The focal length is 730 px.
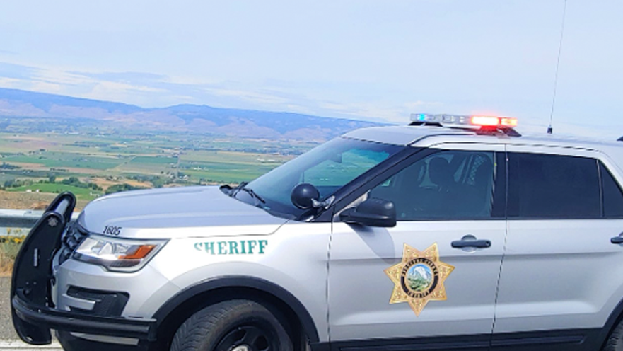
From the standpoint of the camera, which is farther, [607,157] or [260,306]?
[607,157]

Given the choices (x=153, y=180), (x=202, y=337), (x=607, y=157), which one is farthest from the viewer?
(x=153, y=180)

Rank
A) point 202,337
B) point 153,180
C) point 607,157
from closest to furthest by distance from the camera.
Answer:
point 202,337, point 607,157, point 153,180

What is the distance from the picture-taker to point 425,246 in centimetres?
441

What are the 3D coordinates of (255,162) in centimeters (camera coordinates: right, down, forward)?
(-75, -17, 992)

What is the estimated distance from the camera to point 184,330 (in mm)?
4121

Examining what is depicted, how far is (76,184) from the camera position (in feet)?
37.8

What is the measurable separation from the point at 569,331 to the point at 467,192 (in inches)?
45.3

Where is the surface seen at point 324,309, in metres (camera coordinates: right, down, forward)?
(0.08, 0.79, 4.30)

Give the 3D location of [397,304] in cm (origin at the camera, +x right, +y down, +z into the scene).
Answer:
(52, 78, 441)

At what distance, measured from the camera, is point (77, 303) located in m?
4.13

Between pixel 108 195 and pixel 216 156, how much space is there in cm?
834

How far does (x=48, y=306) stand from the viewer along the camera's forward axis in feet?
14.5

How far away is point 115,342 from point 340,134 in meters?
2.55

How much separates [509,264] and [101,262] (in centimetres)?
246

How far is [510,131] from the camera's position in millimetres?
5132

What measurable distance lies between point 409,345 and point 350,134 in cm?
187

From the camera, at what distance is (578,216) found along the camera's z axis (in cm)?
482

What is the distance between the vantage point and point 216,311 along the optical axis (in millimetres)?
4135

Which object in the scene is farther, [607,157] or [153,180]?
[153,180]

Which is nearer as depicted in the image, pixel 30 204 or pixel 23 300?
pixel 23 300

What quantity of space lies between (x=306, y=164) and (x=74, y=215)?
3.86 metres

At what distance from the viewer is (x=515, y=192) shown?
4.74m
